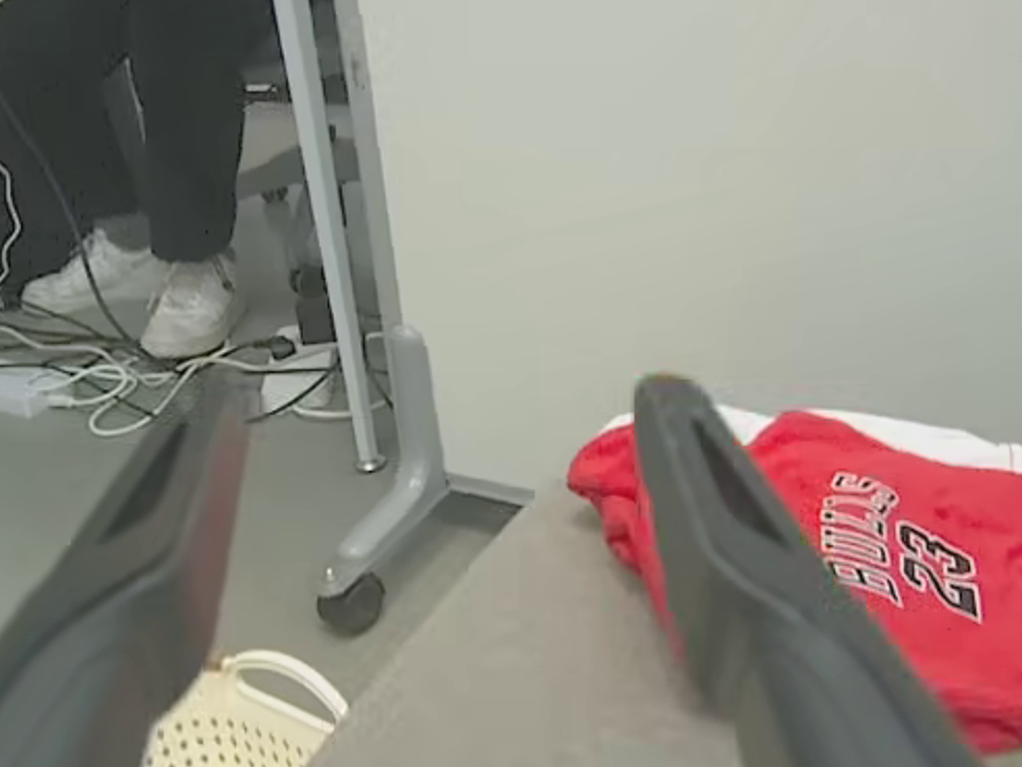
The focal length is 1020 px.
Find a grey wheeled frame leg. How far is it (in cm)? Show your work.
Location: (353, 587)
Endpoints: (357, 633), (428, 367)
Size in pixels = sqrt((428 - 357)^2 + (633 - 367)^2) = 275 px
Actual size: about 28.0 cm
Depth = focal length * actual size / size in pixels = 1020 * 28.0 / 275 = 103.9 cm
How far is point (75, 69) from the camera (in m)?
1.65
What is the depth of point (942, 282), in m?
0.75
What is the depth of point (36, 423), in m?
1.59
